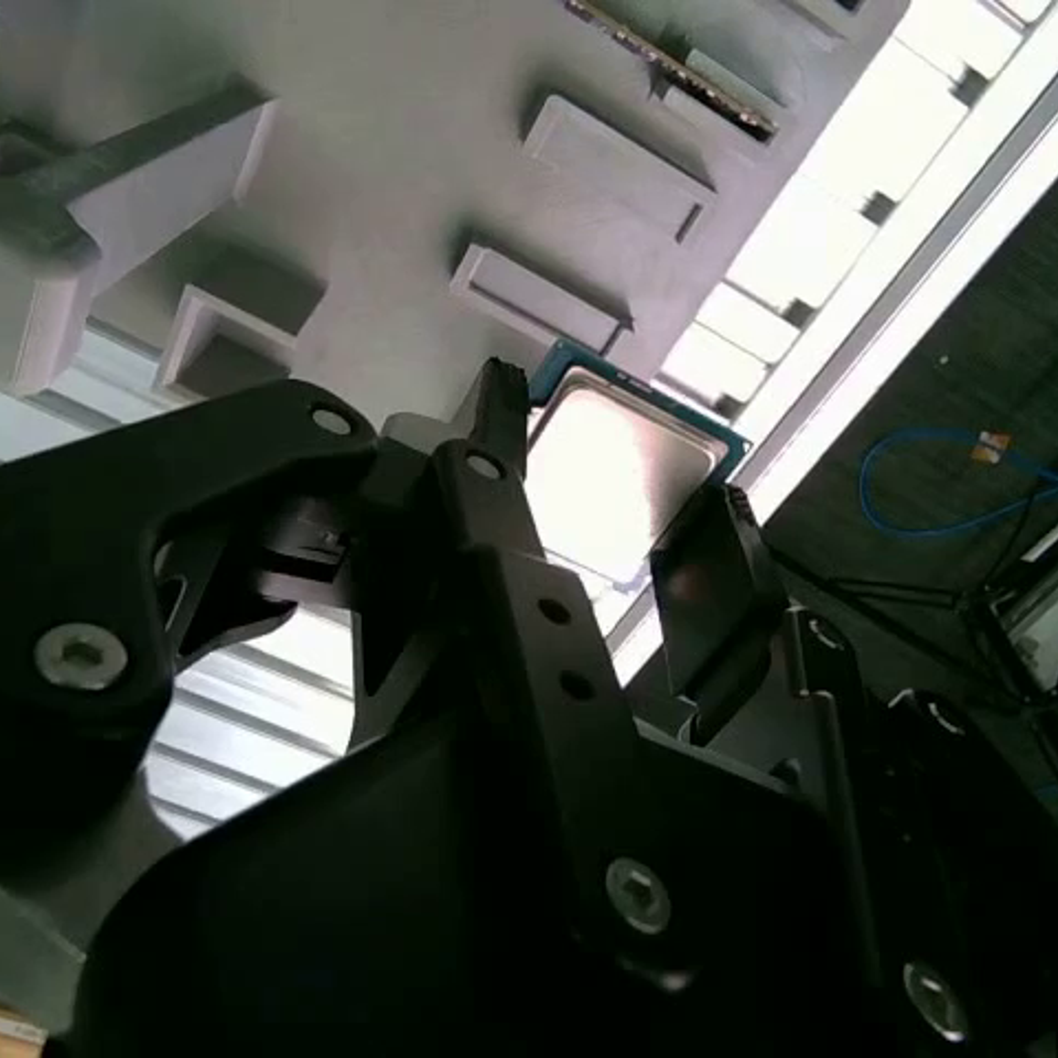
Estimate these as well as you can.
What would a ruler say the grey fixture block located at [571, 142] is, lengthwise?
A. 3cm
B. 6cm
B
Estimate the distance between the camera and the grey fixture block located at [571, 142].
A. 6cm
B. 25cm
C. 12cm
B
